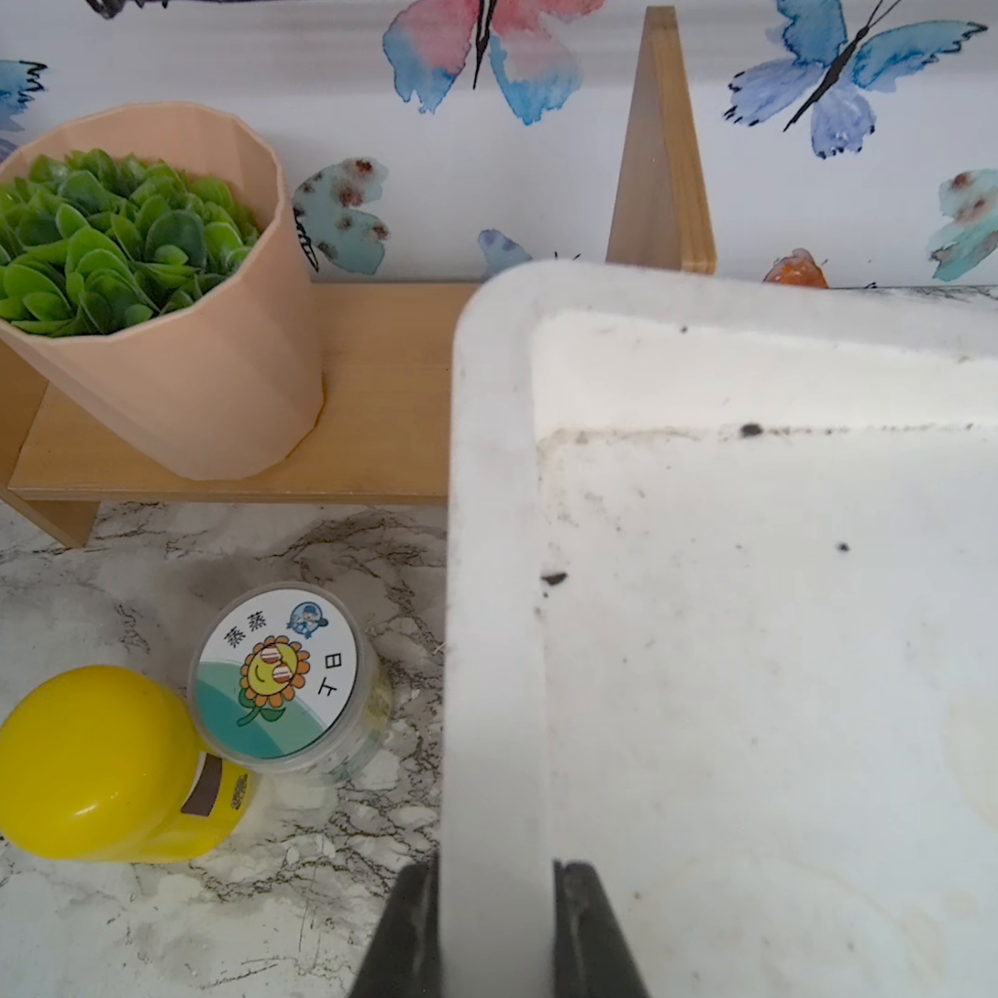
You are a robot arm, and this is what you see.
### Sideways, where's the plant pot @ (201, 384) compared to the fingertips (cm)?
left: 11.8 cm

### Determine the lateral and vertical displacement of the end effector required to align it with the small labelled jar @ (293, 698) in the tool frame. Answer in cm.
left: 8.7 cm, then down: 9.9 cm

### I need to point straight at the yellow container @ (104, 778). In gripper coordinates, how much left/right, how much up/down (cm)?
left: 15.0 cm, then down: 10.0 cm

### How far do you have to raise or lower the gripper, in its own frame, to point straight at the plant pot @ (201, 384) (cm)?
up: 2.6 cm

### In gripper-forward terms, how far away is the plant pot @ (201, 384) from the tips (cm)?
19.3 cm

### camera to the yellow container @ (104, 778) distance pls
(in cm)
24.2 cm

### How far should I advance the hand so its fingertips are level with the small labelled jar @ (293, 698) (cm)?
15.7 cm

